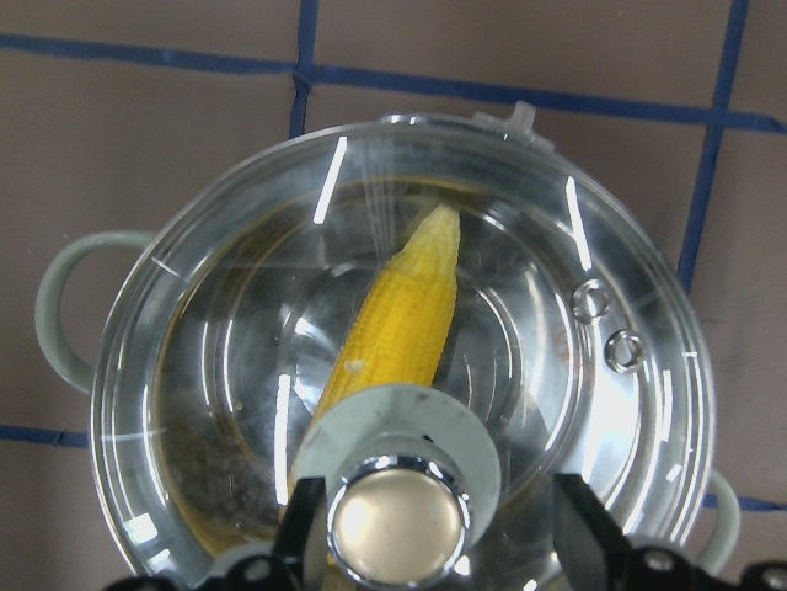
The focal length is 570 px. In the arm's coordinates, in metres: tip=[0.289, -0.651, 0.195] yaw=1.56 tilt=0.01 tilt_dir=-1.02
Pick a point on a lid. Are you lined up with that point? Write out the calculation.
Lid: at (574, 353)
Where the gripper would land: (437, 497)
Offset right in the image ≈ 0.078 m
Offset up in the image ≈ 0.012 m
Image right, in the arm's axes = (cos(yaw), sin(yaw)) = (cos(1.56), sin(1.56)) = (0.011, 1.000)
Image up, in the arm's axes = (-sin(yaw), cos(yaw)) = (-1.000, 0.011)
Move = offset right × image right + offset up × image up = 0.078 × (0.011, 1.000) + 0.012 × (-1.000, 0.011) = (-0.011, 0.078) m
Goal = tip + move = (0.289, -0.651) + (-0.011, 0.078) = (0.278, -0.573) m
Distance to move = √((-0.011)² + 0.078²) = 0.079 m
Lined up (within 0.02 m)? 0.079 ≥ 0.02, so no
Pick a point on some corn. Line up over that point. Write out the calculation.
Corn: at (395, 344)
Where the gripper would land: (437, 497)
Offset right in the image ≈ -0.012 m
Offset up in the image ≈ 0.025 m
Image right, in the arm's axes = (cos(yaw), sin(yaw)) = (cos(1.56), sin(1.56)) = (0.011, 1.000)
Image up, in the arm's axes = (-sin(yaw), cos(yaw)) = (-1.000, 0.011)
Move = offset right × image right + offset up × image up = -0.012 × (0.011, 1.000) + 0.025 × (-1.000, 0.011) = (-0.025, -0.012) m
Goal = tip + move = (0.289, -0.651) + (-0.025, -0.012) = (0.264, -0.663) m
Distance to move = √((-0.025)² + (-0.012)²) = 0.028 m
Lined up to begin with (within 0.02 m)? 0.028 ≥ 0.02, so no
